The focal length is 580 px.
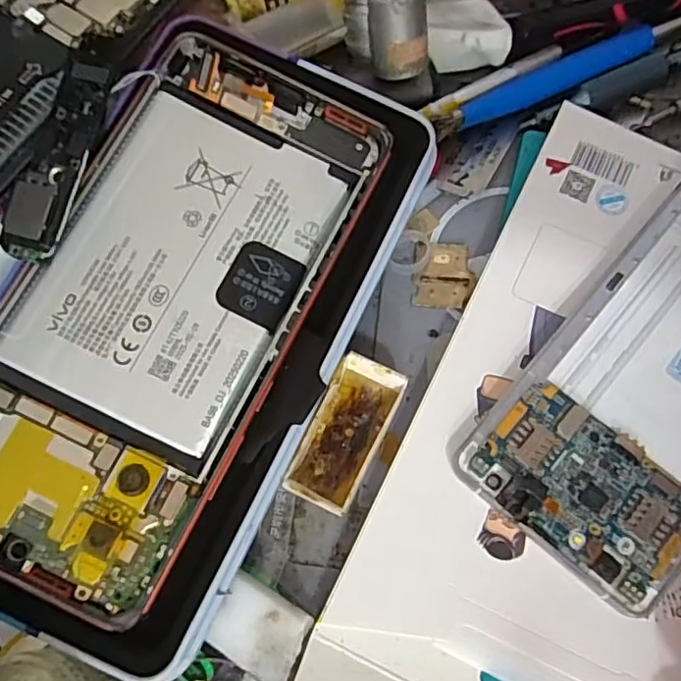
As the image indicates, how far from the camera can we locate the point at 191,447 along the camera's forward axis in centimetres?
15.4

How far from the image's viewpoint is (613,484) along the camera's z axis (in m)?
0.167

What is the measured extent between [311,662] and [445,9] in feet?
0.773

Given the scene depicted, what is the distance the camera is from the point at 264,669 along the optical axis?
0.496 feet

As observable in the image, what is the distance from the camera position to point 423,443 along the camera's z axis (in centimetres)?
18.0

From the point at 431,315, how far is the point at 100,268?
108 mm

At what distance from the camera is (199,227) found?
17.3 centimetres

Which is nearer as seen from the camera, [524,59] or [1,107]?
[1,107]

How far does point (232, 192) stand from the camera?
0.578 ft

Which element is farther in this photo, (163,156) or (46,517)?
(163,156)

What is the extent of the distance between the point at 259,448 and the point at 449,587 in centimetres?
7.0

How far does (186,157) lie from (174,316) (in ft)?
0.162

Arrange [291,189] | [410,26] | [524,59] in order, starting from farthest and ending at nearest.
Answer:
[524,59] → [410,26] → [291,189]

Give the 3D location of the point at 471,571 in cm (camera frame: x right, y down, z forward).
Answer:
(3.9, 7.0, 16.6)

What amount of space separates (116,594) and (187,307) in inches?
3.10

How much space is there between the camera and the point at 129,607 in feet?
0.470

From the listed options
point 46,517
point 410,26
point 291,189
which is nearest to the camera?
point 46,517

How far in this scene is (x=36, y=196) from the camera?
0.542 feet

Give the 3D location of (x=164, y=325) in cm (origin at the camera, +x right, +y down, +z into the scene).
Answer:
(-4.9, -0.4, 16.3)

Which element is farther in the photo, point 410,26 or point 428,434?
point 410,26

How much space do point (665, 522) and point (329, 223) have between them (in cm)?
13.3

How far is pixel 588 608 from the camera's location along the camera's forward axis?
0.530 feet

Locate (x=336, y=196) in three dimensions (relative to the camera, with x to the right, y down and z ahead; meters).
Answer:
(-0.001, -0.042, 0.179)
